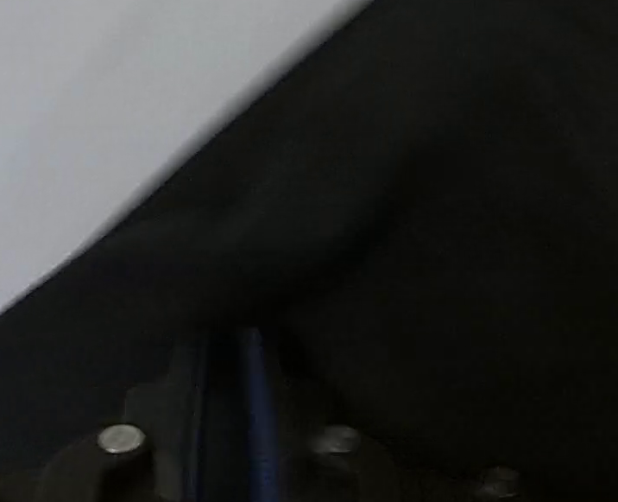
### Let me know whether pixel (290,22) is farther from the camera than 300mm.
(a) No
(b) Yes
(a) No

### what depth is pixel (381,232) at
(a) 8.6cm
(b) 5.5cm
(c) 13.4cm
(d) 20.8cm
(c) 13.4cm

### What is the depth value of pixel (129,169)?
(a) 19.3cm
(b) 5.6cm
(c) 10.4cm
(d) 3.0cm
(a) 19.3cm

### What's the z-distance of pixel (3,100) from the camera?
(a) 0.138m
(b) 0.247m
(b) 0.247m

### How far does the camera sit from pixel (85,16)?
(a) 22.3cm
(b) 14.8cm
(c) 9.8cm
(a) 22.3cm

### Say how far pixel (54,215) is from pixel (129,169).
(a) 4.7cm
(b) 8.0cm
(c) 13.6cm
(a) 4.7cm

